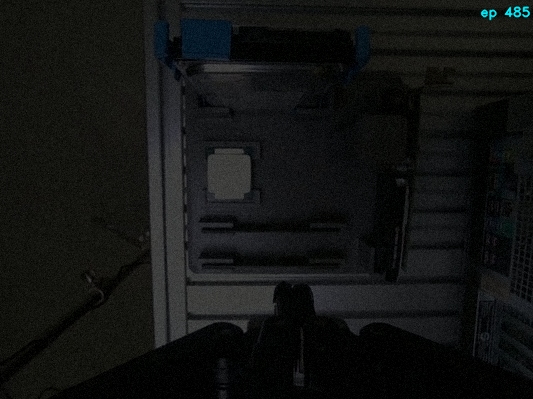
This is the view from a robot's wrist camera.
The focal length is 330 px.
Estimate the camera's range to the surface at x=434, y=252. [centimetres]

Approximately 35.4 cm

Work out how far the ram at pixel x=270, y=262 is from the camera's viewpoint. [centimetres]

Approximately 33.6 cm

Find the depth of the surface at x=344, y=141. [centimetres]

Approximately 25.7 cm

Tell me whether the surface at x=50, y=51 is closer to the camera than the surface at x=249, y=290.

No

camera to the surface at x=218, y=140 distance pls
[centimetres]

Approximately 32.6 cm

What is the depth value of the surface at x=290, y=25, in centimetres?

Approximately 32.9 cm

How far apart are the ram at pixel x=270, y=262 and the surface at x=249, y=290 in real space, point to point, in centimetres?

Approximately 4.6 cm

